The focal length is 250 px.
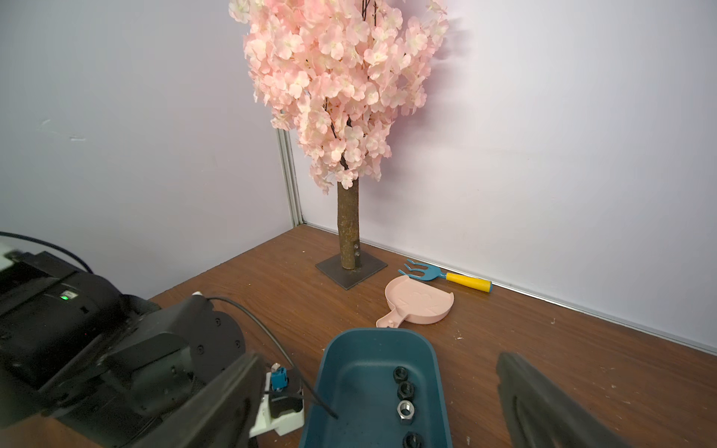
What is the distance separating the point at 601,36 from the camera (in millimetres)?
390

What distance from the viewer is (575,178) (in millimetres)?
470

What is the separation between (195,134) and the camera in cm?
67.7

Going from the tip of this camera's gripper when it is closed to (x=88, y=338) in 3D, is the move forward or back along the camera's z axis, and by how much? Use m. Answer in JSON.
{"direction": "forward", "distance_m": 0.087}

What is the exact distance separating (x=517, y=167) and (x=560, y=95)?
0.131 metres

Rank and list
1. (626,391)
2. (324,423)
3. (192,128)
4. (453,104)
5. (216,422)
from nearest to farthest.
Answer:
(216,422)
(324,423)
(626,391)
(453,104)
(192,128)

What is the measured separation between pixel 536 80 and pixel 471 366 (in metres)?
0.483

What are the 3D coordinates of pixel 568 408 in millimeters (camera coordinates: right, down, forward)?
(53, 46, 67)

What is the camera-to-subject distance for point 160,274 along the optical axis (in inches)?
26.02

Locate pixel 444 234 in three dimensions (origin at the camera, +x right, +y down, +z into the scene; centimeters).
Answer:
(19.5, 2.0, 66.5)

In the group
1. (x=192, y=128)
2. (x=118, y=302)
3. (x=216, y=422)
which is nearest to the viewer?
(x=216, y=422)

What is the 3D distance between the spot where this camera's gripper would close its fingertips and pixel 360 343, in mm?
357

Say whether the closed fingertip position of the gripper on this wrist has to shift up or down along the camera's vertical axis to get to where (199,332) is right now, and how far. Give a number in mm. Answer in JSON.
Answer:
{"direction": "down", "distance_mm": 24}

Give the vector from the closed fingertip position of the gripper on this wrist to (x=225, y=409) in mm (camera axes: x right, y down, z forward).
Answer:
(-47, -2, -23)

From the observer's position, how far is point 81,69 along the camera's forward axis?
0.495 meters

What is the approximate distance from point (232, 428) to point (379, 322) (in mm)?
426

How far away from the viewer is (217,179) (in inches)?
29.19

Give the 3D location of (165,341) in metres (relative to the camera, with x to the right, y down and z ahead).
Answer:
(-0.146, 0.076, 0.178)

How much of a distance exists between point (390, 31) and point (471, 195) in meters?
0.357

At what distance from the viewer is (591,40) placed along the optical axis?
397mm

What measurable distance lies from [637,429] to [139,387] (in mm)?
560

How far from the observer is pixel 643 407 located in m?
0.354

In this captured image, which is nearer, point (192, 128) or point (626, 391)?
point (626, 391)

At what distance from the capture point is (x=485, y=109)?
0.511 m

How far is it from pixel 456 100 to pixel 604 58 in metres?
0.232

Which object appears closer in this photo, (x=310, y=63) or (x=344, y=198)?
(x=310, y=63)

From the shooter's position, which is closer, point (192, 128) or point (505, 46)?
point (505, 46)
